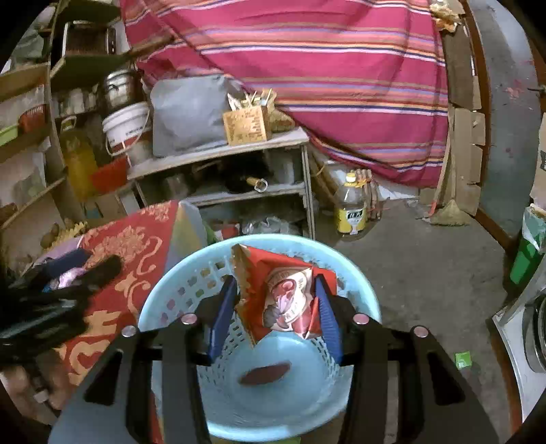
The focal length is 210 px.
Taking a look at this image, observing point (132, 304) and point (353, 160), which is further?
point (353, 160)

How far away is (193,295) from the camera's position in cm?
27.2

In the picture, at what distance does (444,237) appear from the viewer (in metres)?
0.898

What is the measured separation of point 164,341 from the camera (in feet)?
0.198

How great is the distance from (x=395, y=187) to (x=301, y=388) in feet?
4.306

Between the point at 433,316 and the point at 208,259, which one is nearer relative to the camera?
the point at 208,259

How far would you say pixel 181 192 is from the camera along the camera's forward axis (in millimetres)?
918

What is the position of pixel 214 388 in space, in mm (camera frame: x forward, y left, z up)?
(240, 91, -252)

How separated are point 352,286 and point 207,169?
98.7 centimetres

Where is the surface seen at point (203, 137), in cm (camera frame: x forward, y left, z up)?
(76.7, 28.4, 35.2)

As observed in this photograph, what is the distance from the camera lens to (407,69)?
0.732 m

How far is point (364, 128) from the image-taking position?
951mm

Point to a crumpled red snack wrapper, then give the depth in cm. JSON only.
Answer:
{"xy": [283, 301], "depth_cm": 12.3}

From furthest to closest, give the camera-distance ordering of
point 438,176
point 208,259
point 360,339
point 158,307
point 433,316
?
point 438,176 → point 433,316 → point 208,259 → point 158,307 → point 360,339

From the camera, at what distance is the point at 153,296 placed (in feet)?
0.698

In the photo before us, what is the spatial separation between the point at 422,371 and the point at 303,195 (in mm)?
778

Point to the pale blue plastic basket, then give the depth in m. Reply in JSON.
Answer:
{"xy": [164, 301], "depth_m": 0.225}

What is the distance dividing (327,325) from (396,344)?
34 mm

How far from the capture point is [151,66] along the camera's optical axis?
81.5cm
